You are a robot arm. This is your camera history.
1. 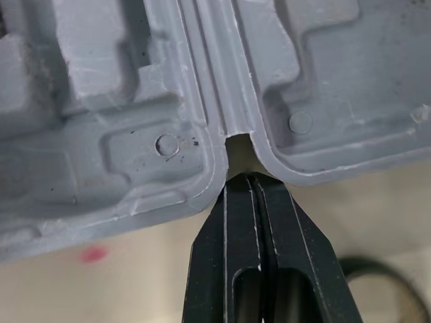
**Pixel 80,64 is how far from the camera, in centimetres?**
I'd say 8.7 cm.

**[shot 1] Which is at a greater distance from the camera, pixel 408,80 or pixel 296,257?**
Pixel 408,80, I'd say.

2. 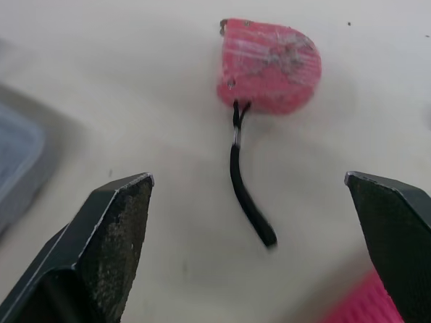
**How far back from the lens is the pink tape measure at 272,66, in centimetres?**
About 16.4 cm from the camera.

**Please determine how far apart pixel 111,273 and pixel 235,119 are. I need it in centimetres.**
About 11.1 cm.

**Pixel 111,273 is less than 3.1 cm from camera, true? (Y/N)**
N.

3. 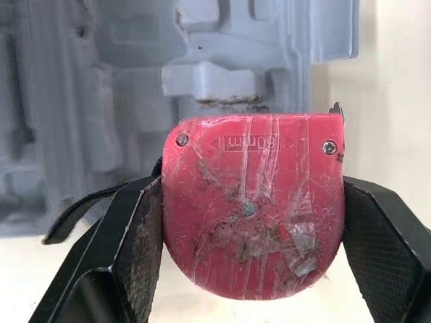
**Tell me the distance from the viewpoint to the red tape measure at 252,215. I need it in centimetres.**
8.4 cm.

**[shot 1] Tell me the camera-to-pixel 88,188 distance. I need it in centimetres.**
9.8 cm from the camera.

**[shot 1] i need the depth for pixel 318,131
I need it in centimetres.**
9.5 cm or so.

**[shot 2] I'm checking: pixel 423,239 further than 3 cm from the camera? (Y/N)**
Y.

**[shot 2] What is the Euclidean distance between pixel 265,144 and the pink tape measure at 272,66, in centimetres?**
4.8 cm

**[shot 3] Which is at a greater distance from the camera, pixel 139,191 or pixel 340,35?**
It would be pixel 340,35.

